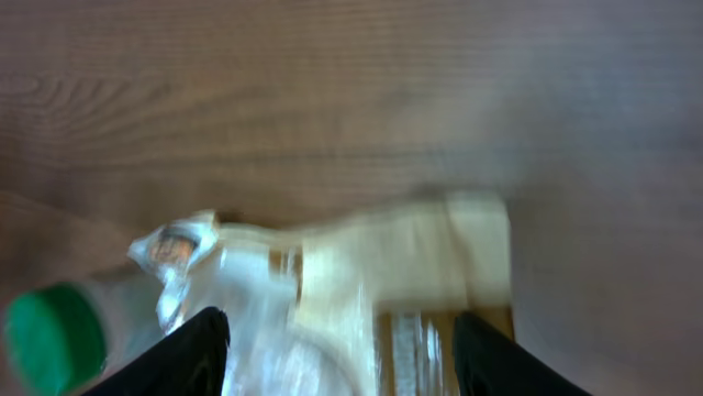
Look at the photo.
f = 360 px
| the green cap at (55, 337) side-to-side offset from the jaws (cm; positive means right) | -17.4 |
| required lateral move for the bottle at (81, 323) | left |
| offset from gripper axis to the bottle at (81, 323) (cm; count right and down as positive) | (-16.3, +8.9) |
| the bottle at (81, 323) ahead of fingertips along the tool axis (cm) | 9.0 |
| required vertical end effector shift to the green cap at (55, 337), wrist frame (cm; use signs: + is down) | +9.2 |
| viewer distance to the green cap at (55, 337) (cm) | 20.9 |
